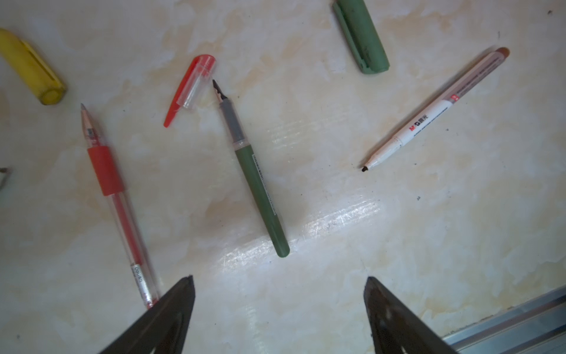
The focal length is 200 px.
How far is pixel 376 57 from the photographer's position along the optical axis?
0.133 m

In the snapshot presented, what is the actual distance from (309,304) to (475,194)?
16.2 cm

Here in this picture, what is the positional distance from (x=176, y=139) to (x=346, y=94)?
0.124 meters

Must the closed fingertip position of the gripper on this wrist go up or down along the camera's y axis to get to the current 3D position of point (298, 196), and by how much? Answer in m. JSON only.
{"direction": "up", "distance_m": 0.034}

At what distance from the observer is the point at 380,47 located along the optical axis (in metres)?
0.132

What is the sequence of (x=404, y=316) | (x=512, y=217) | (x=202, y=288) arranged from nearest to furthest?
(x=404, y=316) < (x=202, y=288) < (x=512, y=217)

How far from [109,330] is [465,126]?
311 millimetres

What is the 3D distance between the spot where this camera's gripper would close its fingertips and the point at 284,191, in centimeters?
6.5

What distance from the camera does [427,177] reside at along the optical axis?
0.520 feet

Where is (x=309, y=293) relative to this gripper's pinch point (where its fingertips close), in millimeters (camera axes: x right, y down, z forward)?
(24, 40, 65)

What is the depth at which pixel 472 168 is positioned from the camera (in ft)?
0.531

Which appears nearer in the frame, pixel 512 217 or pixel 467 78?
pixel 467 78

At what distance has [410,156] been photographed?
0.508 ft

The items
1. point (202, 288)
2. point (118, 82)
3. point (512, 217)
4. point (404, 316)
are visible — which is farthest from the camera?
point (512, 217)

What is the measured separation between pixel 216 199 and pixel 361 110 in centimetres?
12.3

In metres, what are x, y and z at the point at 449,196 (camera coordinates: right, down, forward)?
(0.140, 0.018, 0.162)

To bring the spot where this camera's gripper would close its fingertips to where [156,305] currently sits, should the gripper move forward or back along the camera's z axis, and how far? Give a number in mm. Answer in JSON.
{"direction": "back", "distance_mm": 20}

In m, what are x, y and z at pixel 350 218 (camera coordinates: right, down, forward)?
(0.056, 0.034, 0.156)

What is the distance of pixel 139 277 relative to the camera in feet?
0.464

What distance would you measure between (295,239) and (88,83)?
0.171 meters

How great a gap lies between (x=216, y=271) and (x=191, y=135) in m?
0.096

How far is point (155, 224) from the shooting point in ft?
0.465

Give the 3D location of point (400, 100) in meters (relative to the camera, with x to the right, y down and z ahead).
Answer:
(0.091, -0.051, 0.149)

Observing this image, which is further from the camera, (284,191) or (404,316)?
(284,191)

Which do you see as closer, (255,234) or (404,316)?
(404,316)

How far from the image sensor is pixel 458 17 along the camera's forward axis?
0.147 meters

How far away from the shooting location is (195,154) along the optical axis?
139 millimetres
